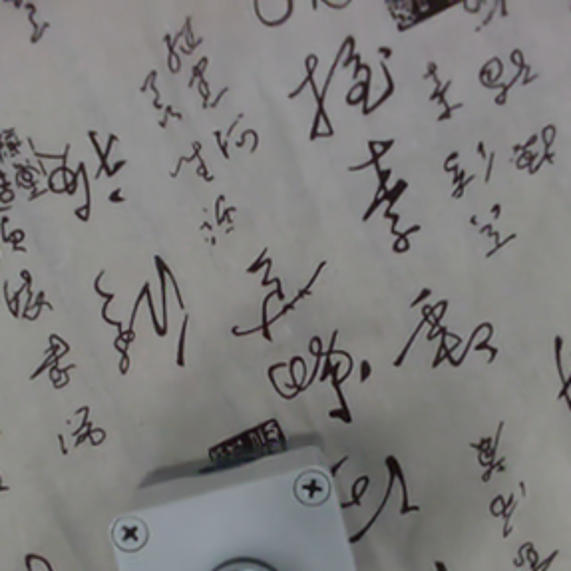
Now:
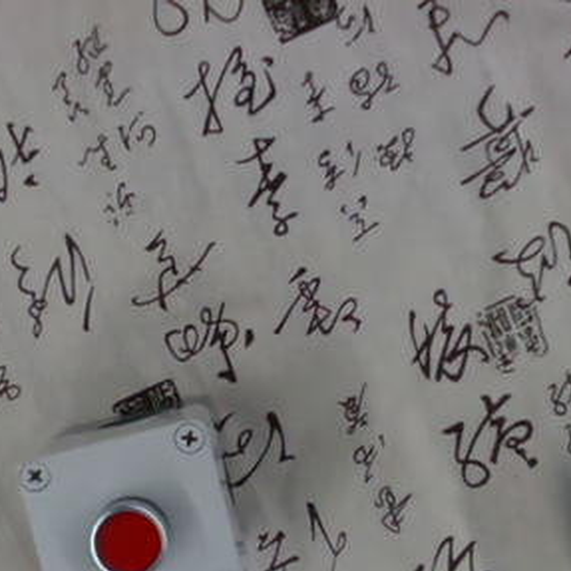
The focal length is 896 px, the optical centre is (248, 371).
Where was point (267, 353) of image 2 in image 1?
[387, 388]
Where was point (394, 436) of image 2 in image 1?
[537, 483]
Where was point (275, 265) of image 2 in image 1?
[395, 287]
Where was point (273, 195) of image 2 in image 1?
[392, 206]
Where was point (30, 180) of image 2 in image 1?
[116, 195]
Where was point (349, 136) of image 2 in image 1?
[480, 135]
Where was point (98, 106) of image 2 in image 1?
[192, 109]
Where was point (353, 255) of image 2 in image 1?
[486, 274]
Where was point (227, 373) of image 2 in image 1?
[340, 411]
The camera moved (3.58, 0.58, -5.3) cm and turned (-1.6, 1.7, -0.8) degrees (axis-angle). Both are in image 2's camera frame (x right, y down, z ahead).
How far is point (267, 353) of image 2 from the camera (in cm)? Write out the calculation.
Match in image 1: (387, 388)
Lens distortion: small
Corrected for the turn = (387, 388) rotated by (1.6, -1.7, 0.8) degrees = (360, 365)
Shift in x = 360 - 267 = 93 px
Pixels from centre = 360 - 248 = 112 px
Depth = (focal length * move right - pixels from centre * move ahead) / shift = (896 * 3.58 - 112 * (-5.3)) / 93 = (3207.68 - (-593.6)) / 93 = 3801.28 / 93 = 40.9 cm
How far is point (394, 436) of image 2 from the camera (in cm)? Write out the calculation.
Match in image 1: (537, 483)
Lens distortion: small
Corrected for the turn = (537, 483) rotated by (1.6, -1.7, 0.8) degrees = (506, 461)
Shift in x = 506 - 394 = 112 px
Pixels from centre = 506 - 248 = 258 px
Depth = (focal length * move right - pixels from centre * move ahead) / shift = (896 * 3.58 - 258 * (-5.3)) / 112 = (3207.68 - (-1367.4)) / 112 = 4575.08 / 112 = 40.8 cm
